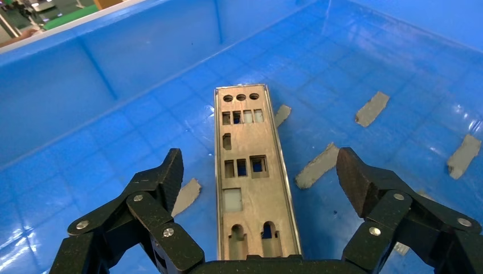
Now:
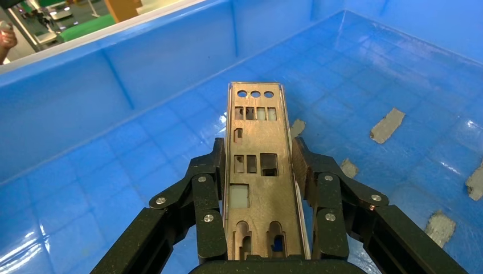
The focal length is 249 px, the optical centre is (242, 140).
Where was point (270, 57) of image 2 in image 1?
[255, 44]
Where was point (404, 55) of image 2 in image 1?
[389, 38]
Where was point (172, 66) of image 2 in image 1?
[155, 54]
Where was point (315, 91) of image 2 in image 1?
[301, 77]
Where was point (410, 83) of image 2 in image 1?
[395, 66]
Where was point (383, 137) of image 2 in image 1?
[367, 121]
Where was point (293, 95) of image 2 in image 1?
[278, 81]
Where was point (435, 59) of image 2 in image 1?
[420, 41]
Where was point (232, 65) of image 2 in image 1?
[217, 53]
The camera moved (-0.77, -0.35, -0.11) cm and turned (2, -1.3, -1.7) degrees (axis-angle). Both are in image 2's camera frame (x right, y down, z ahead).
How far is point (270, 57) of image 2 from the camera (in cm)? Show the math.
Match in image 1: (255, 44)
Lens distortion: small
Without the rotation = (255, 44) rotated by (-2, 1.3, 1.7) degrees = (263, 54)
Parallax in x = 263 - 270 = -7 px, too small to triangulate
Depth ≈ 28.7 cm
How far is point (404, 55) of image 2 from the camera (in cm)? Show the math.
Match in image 1: (389, 38)
Lens distortion: small
Without the rotation = (389, 38) rotated by (-2, 1.3, 1.7) degrees = (398, 51)
Parallax in x = 398 - 404 = -6 px, too small to triangulate
Depth ≈ 27.4 cm
